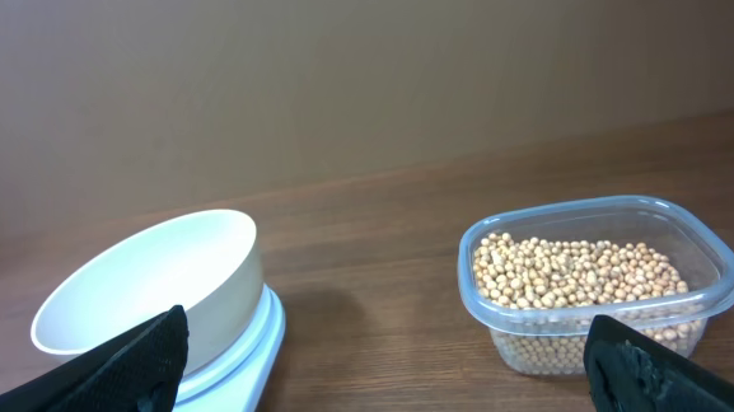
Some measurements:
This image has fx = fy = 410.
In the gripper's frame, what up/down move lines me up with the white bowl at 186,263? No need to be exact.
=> The up/down offset of the white bowl at 186,263 from the tool axis, in the gripper's frame, is 16 centimeters down.
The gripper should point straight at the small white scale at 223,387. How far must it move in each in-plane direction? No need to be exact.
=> The sideways and vertical offset from the gripper's axis to the small white scale at 223,387 is 12 centimeters left and 19 centimeters down.
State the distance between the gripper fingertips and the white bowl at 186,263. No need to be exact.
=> From the fingertips, the distance to the white bowl at 186,263 comes to 36 centimeters.
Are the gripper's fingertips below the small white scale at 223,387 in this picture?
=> No.
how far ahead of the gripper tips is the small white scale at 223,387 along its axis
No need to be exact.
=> The approach depth from the fingertips to the small white scale at 223,387 is about 14 centimeters.
